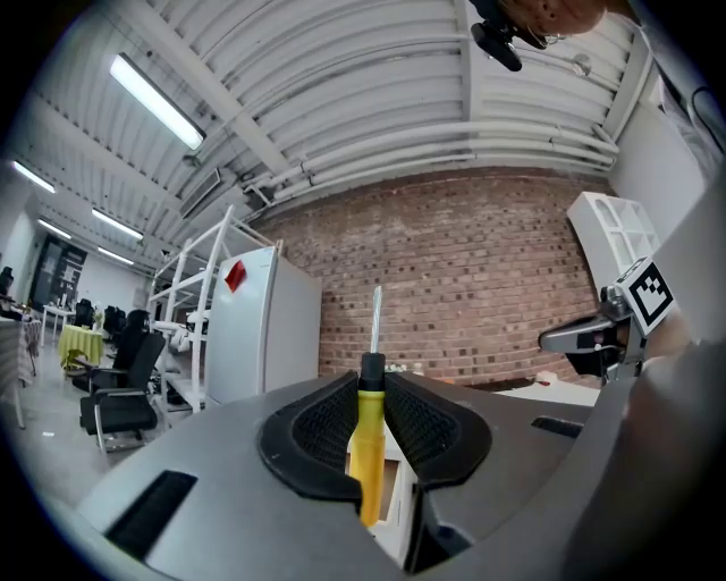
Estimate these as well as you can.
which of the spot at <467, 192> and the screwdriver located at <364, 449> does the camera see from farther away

The spot at <467, 192>.

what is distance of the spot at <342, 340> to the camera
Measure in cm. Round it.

119 cm.

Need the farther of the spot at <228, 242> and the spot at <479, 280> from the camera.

The spot at <228, 242>.

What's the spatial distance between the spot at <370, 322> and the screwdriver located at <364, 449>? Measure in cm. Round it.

109 cm.

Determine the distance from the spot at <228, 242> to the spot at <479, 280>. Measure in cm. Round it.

195 cm.

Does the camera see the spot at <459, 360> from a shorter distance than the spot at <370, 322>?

Yes.

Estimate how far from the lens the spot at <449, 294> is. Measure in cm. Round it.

106 cm.

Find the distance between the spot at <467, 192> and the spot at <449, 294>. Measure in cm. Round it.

91 cm.

